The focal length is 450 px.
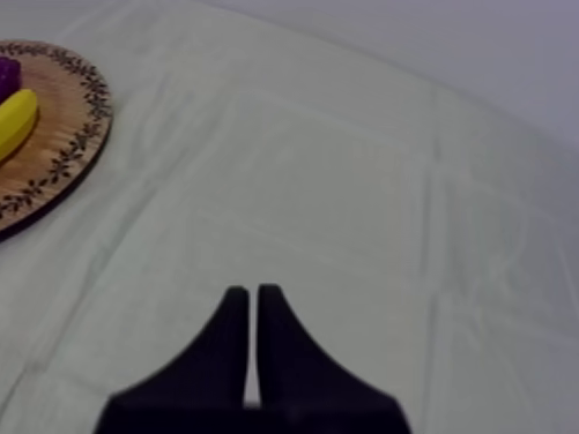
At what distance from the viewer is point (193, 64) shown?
48.8 cm

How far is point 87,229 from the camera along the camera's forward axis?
312 millimetres

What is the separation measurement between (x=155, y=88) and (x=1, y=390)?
33.4 cm

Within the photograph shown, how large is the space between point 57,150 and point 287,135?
0.711ft

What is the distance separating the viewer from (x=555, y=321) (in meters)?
0.358

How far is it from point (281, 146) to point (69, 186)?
0.648 ft

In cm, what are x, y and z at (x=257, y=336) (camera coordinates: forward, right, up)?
(9.9, -0.7, -2.7)

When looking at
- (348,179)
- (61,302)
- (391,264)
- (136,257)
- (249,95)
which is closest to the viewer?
(61,302)

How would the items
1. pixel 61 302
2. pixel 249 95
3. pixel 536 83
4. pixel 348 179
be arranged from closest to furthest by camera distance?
pixel 61 302, pixel 348 179, pixel 249 95, pixel 536 83

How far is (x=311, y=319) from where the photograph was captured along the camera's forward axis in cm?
30.7

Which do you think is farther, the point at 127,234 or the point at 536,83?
the point at 536,83

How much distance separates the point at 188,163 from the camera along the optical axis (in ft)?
1.248

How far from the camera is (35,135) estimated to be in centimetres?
35.5

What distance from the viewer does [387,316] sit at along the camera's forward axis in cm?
32.3

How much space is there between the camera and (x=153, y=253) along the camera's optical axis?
312 mm

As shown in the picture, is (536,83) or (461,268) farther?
(536,83)

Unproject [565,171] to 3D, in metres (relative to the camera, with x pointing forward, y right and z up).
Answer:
(0.551, 0.394, 0.065)

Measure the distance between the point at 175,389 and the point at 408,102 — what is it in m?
0.537

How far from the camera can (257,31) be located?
0.573 m

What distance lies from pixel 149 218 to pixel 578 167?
59.8 cm

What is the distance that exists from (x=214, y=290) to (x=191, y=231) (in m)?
0.054

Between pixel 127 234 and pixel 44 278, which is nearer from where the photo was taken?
pixel 44 278

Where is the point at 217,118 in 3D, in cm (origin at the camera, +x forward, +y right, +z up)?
(43.0, -7.0, 9.7)
